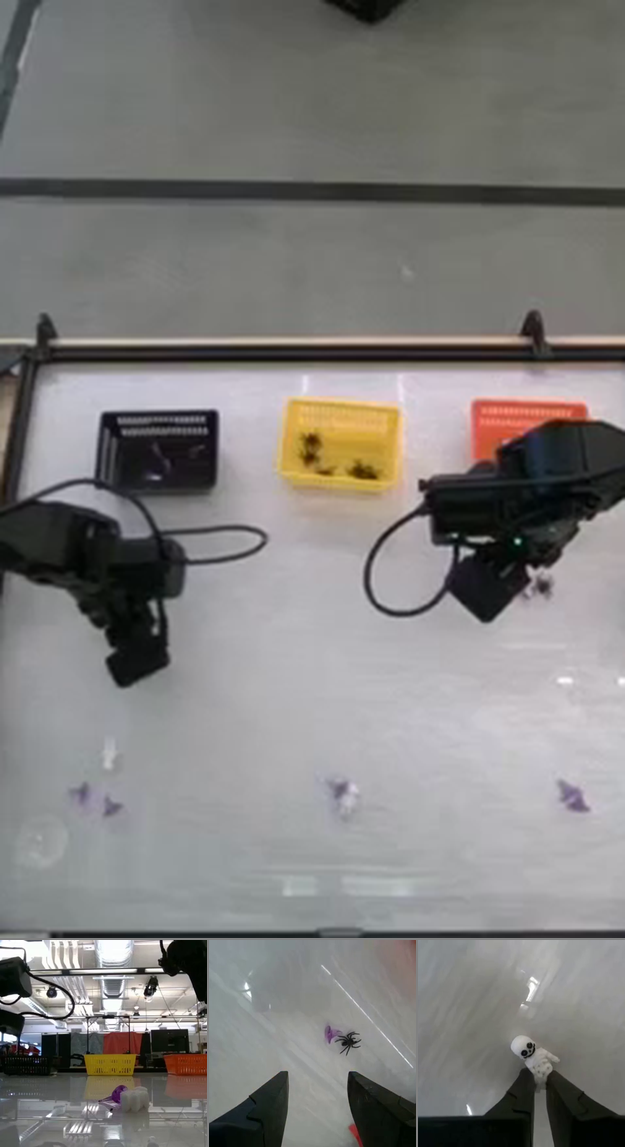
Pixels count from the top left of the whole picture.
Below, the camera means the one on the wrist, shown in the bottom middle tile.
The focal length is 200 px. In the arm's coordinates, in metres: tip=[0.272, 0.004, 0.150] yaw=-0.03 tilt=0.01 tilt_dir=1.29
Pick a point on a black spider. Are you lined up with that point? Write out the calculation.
Black spider: pixel (347, 1042)
Going straight down, the gripper lands at: (311, 1021)
Error right in the image ≈ 0.049 m
Error up in the image ≈ -0.029 m
Image right, in the arm's axes = (cos(yaw), sin(yaw)) = (cos(-0.03), sin(-0.03)) = (1.000, -0.030)
Image up, in the arm's axes = (-sin(yaw), cos(yaw)) = (0.030, 1.000)
Move = error right · image right + error up · image up = 0.049 · (1.000, -0.030) + (-0.029) · (0.030, 1.000) = (0.048, -0.030) m
Goal = tip + move = (0.272, 0.004) + (0.048, -0.030) = (0.320, -0.026) m
Length of the move = √(0.048² + (-0.030)²) = 0.057 m
Lined up (within 0.02 m)? 0.057 ≥ 0.02, so no
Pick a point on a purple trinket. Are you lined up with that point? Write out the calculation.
Purple trinket: pixel (331, 1034)
Going straight down, the gripper lands at: (311, 1021)
Error right in the image ≈ 0.025 m
Error up in the image ≈ -0.016 m
Image right, in the arm's axes = (cos(yaw), sin(yaw)) = (cos(-0.03), sin(-0.03)) = (1.000, -0.030)
Image up, in the arm's axes = (-sin(yaw), cos(yaw)) = (0.030, 1.000)
Move = error right · image right + error up · image up = 0.025 · (1.000, -0.030) + (-0.016) · (0.030, 1.000) = (0.025, -0.017) m
Goal = tip + move = (0.272, 0.004) + (0.025, -0.017) = (0.297, -0.013) m
Length of the move = √(0.025² + (-0.017)²) = 0.030 m
Lined up (within 0.02 m)? 0.030 ≥ 0.02, so no
